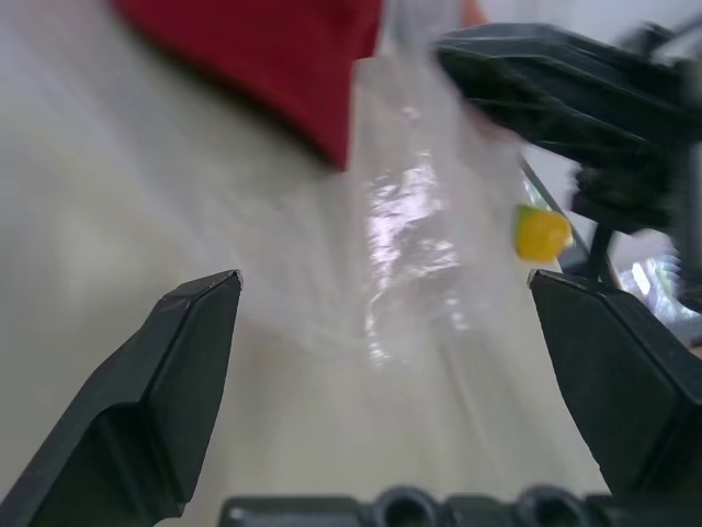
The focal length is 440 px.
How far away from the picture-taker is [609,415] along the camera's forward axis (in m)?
0.072

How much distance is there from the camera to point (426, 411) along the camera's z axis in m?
0.204

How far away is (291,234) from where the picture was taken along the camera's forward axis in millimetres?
173

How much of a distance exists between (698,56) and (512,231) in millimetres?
351

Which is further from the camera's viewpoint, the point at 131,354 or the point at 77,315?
the point at 77,315

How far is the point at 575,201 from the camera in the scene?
154 millimetres

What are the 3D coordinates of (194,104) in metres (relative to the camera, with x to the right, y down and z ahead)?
(-0.055, -0.056, 0.151)

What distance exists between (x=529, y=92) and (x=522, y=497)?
105 millimetres

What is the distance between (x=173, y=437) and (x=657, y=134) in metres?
0.138

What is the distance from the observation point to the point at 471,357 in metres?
0.263

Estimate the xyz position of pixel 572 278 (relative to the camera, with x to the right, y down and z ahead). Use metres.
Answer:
(0.048, 0.003, 0.093)

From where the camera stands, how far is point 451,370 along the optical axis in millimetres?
238

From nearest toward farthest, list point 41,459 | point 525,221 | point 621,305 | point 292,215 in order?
point 41,459, point 621,305, point 292,215, point 525,221

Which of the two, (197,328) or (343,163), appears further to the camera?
(343,163)

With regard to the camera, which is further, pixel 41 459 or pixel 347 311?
pixel 347 311

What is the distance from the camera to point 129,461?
0.061m

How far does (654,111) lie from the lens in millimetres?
116

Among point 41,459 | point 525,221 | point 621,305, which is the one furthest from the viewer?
point 525,221

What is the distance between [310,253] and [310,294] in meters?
0.019

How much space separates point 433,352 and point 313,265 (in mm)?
92

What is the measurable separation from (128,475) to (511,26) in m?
0.141

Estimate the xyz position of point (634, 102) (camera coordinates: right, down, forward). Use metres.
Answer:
(0.077, -0.044, 0.115)

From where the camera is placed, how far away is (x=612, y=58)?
0.118 meters
